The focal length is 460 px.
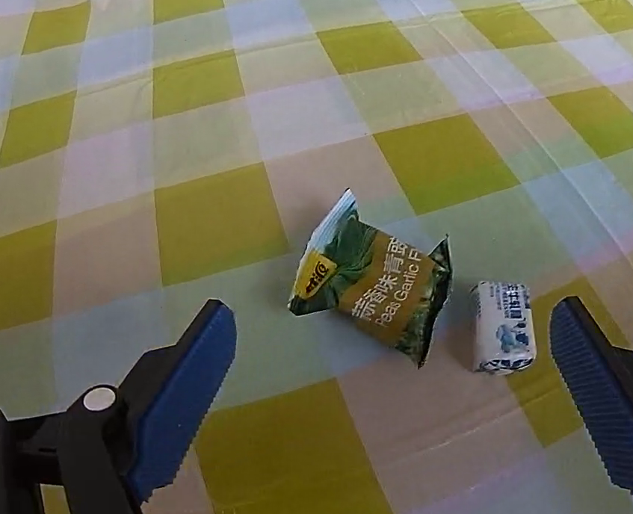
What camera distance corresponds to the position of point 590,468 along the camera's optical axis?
0.435 ft

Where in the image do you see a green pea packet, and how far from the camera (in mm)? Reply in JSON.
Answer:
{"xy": [374, 282], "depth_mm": 164}

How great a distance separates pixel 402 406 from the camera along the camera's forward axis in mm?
156

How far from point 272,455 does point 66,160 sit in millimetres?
193

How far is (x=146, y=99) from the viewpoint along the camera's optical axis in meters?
0.256

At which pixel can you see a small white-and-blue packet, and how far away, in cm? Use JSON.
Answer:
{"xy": [502, 327], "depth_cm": 15.2}

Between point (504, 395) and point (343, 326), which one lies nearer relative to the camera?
point (504, 395)

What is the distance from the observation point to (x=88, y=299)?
186 mm

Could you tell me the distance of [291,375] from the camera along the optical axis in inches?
6.50

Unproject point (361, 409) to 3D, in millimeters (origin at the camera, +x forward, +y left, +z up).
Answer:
(157, -14, -54)

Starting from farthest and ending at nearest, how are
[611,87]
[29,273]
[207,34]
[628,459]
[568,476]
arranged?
[207,34]
[611,87]
[29,273]
[568,476]
[628,459]

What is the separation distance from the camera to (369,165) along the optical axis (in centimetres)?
21.7

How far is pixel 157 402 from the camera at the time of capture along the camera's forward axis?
0.264 feet

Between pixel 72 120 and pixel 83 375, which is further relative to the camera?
pixel 72 120

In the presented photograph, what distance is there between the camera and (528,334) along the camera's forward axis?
0.150 meters

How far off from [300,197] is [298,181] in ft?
0.034

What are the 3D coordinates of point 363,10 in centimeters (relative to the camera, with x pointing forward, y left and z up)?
(29.8, -3.0, 17.6)

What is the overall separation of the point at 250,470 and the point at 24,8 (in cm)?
38.6

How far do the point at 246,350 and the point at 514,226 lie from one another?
126mm
